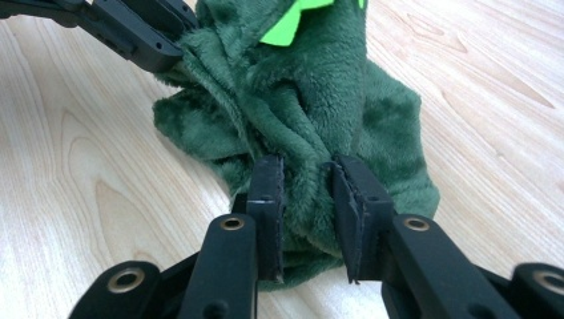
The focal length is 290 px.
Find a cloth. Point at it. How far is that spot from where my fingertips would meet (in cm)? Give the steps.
Where the fingertips would meet: pixel (304, 181), depth ≈ 11.2 cm
Cloth: pixel (297, 100), depth ≈ 11.2 cm
Ahead = object depth - fingertip depth = 11.2 - 11.2 = 0.0 cm
Right of the fingertips ≈ -0.3 cm
Down from the fingertips ≈ -3.1 cm
Straight-line distance = √(ahead² + right² + down²) = √(0.0² + (-0.3)² + (-3.1)²) = 3.1 cm
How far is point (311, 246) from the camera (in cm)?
11.8
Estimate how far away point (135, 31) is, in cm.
12.6
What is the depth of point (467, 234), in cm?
16.1
